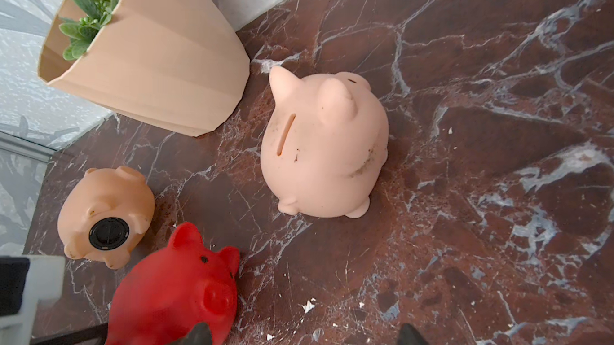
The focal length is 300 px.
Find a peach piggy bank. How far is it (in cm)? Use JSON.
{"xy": [324, 152], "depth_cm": 21.6}
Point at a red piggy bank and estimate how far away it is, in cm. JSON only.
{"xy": [177, 290], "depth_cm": 26.7}
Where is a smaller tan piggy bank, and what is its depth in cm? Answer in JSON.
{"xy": [108, 208], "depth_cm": 37.3}
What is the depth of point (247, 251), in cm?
34.0
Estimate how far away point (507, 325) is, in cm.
20.6
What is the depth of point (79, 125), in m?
0.72
